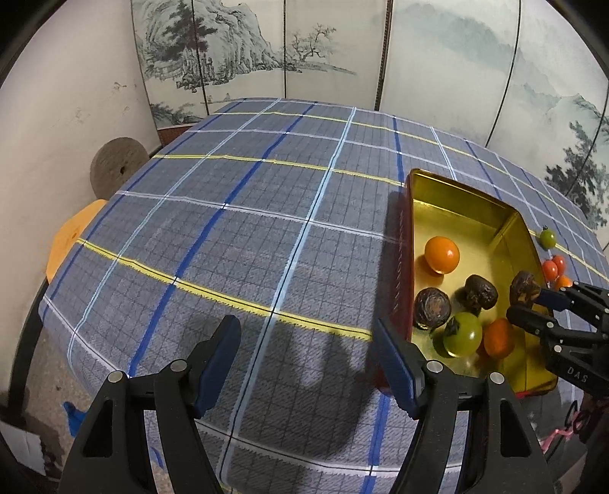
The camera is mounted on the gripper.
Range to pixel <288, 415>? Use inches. 5.4 in
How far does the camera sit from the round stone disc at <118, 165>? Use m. 1.016 m
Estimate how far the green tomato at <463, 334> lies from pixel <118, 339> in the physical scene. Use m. 0.300 m
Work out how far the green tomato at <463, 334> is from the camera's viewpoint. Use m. 0.143 m
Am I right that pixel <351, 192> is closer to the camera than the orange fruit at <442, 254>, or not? no
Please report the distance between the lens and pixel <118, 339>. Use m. 0.159 m
